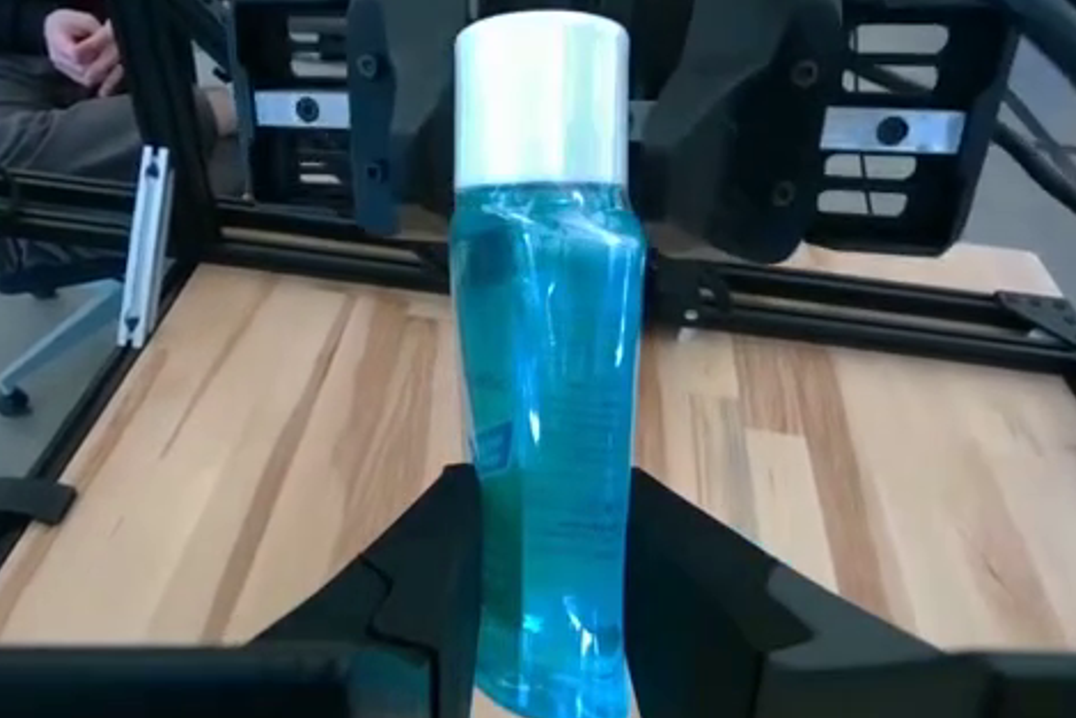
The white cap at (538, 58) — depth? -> Around 91 millimeters.
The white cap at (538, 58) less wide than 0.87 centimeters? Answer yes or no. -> No
